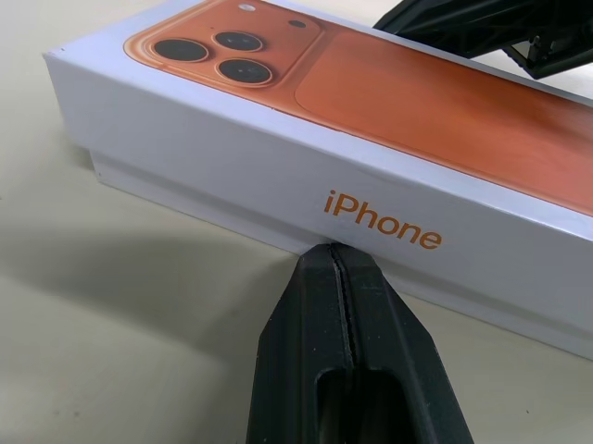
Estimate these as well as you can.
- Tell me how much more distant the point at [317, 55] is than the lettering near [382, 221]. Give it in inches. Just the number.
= 1.2
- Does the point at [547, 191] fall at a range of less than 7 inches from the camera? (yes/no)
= Yes.
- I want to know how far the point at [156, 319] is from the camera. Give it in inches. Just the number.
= 3.6
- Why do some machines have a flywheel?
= A flywheel stores spinning energy, which helps keep the machine's speed steady.
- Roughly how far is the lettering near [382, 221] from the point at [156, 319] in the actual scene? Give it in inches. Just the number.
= 2.4
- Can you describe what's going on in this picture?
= A white phone box with an orange phone pictured on its top lies on a pale surface. A black gripper finger reaches up from the bottom of the view to the side of the box, and another black part shows at the top right. A soft shadow falls on the surface to the left.
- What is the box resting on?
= A pale, flat surface
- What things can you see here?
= An iPhone box, black gripper parts, a pale surface
